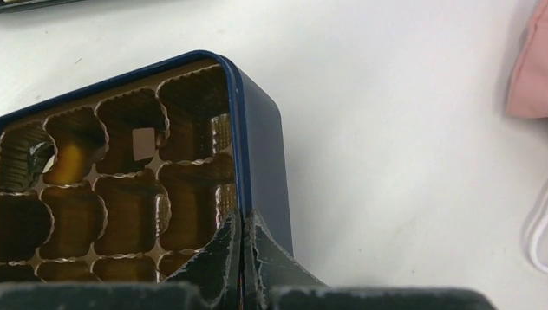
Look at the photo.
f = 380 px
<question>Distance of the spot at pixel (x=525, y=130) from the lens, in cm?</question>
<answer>34.3 cm</answer>
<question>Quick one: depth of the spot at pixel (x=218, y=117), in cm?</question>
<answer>20.1 cm</answer>
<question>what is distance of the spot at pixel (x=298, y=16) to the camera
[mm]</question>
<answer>344 mm</answer>
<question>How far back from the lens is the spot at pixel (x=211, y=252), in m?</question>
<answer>0.096 m</answer>
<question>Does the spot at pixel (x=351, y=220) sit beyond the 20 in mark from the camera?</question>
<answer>No</answer>
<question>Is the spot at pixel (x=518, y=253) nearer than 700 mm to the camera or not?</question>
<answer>Yes</answer>
